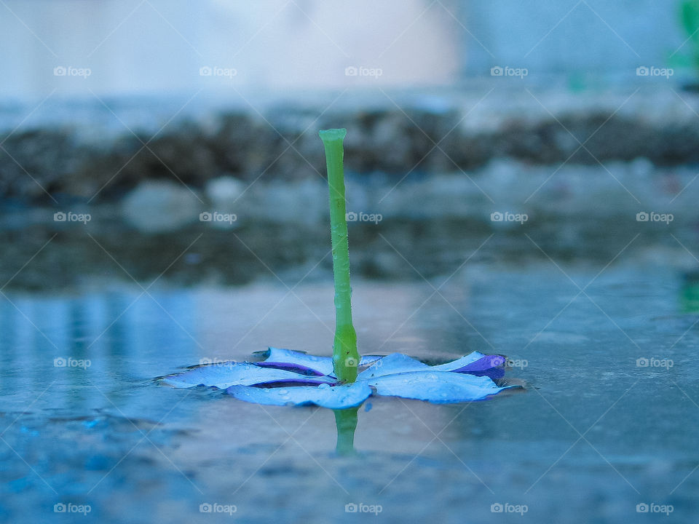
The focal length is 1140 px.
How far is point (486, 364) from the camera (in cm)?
13.9
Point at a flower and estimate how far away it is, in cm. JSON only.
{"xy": [336, 394], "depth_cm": 12.5}
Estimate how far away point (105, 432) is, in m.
0.120
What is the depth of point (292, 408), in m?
0.124
